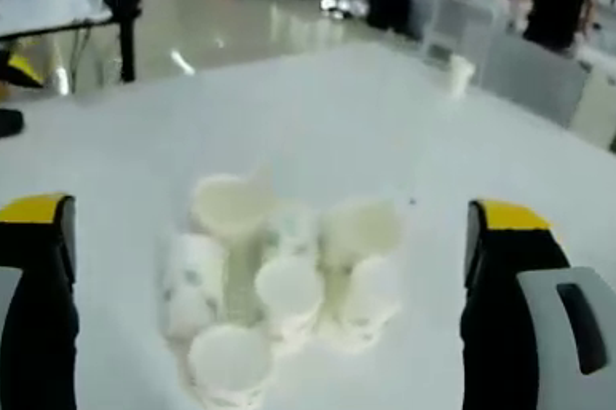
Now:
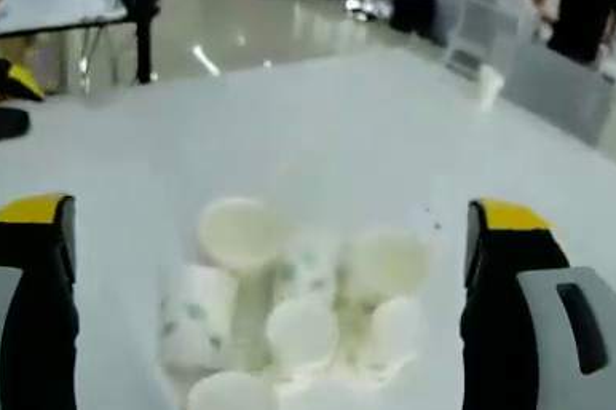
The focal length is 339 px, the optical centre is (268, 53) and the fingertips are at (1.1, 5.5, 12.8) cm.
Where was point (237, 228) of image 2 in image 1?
[224, 200]
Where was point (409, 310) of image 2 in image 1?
[385, 269]
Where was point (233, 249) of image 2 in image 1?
[222, 219]
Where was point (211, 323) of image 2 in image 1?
[206, 286]
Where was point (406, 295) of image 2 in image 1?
[380, 254]
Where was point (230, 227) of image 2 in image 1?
[218, 199]
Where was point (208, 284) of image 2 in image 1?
[201, 251]
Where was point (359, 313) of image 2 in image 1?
[341, 275]
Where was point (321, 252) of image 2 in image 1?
[302, 222]
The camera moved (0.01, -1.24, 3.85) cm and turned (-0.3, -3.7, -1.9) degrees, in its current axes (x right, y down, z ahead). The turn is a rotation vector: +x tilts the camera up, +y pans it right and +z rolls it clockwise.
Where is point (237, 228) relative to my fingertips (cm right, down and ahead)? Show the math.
In image 1: (224, 200)
Lens distortion: too large to triangulate
Depth by eye ≈ 25.9 cm
Right of the camera ≈ -2.6 cm
Down from the camera ≈ 14.9 cm
Offset = (right, down, depth) − fingertips = (-2.6, 14.9, 25.9) − (1.1, 5.5, 12.8) = (-3.7, 9.4, 13.1) cm
Between the fingers? no
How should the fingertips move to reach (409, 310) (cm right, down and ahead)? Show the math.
In image 1: (385, 269)
Lens distortion: too large to triangulate
Depth by eye ≈ 18.2 cm
Right of the camera ≈ 10.5 cm
Down from the camera ≈ 19.2 cm
Offset = (right, down, depth) − fingertips = (10.5, 19.2, 18.2) − (1.1, 5.5, 12.8) = (9.4, 13.7, 5.4) cm
Between the fingers? no
